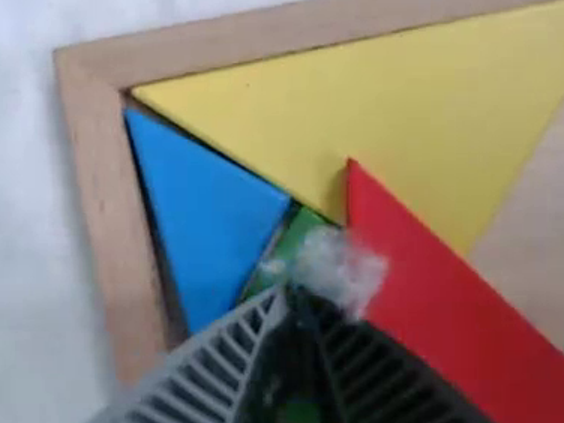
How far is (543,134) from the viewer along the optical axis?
0.427 ft

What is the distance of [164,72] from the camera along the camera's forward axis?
0.13 meters

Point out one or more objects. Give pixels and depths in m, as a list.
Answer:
- red triangle (500,353): 0.121 m
- tray (96,204): 0.129 m

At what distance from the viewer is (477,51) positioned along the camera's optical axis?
0.412 feet

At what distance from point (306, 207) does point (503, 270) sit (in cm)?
4.1

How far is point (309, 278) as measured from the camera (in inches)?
4.73

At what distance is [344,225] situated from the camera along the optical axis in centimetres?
12.6

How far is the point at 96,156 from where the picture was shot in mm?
128

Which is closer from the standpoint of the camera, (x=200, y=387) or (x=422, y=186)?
(x=200, y=387)

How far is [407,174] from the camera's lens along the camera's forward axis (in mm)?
127

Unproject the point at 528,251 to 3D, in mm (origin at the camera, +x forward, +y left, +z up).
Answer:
(131, -49, -8)

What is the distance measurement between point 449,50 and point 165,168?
58 mm

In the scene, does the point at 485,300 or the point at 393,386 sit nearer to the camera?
the point at 393,386

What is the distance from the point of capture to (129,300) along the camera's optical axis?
129mm

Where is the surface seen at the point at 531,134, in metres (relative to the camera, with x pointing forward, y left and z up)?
(0.126, -0.048, 0.015)

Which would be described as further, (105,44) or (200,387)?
(105,44)

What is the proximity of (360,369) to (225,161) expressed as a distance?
47 mm
